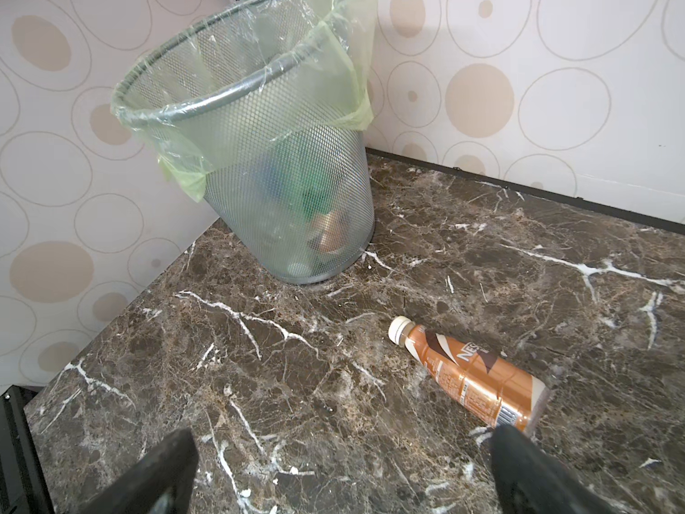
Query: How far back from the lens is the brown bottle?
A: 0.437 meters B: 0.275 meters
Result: B
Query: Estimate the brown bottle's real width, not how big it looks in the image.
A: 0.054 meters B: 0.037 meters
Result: A
